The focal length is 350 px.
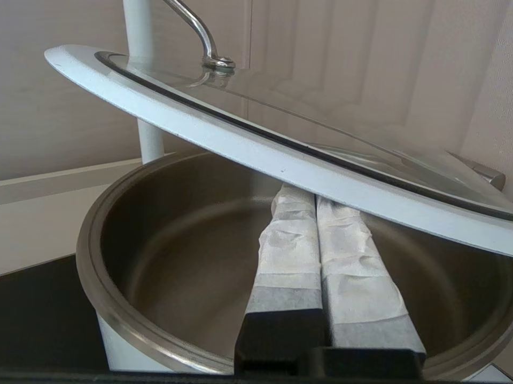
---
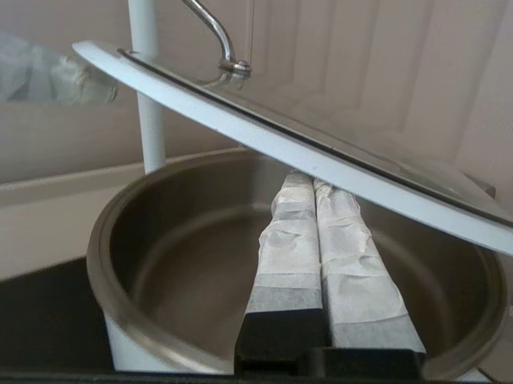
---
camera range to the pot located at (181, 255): 0.386 m.
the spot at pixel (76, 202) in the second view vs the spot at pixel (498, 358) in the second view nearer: The spot at pixel (498, 358) in the second view.
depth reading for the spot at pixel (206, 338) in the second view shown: 0.310 m.
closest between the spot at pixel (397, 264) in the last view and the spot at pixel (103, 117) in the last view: The spot at pixel (397, 264) in the last view.
